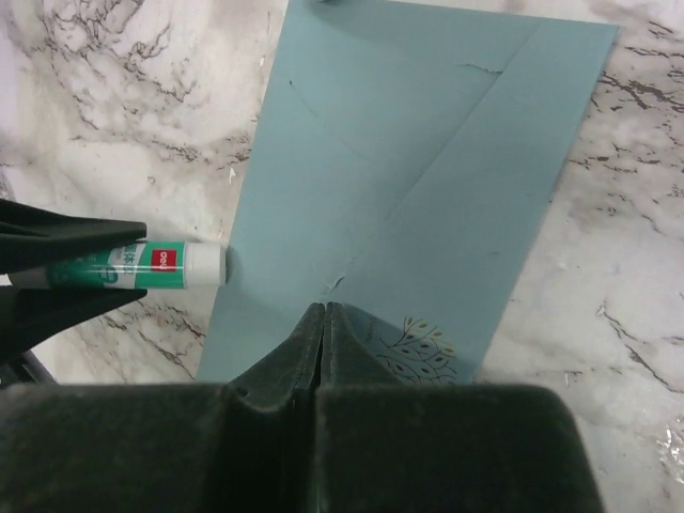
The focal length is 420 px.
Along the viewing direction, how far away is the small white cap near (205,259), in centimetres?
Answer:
16.4 centimetres
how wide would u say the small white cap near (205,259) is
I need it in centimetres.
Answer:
1.6 centimetres
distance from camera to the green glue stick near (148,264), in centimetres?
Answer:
15.7 centimetres
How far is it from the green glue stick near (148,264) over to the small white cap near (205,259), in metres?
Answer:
0.021 metres
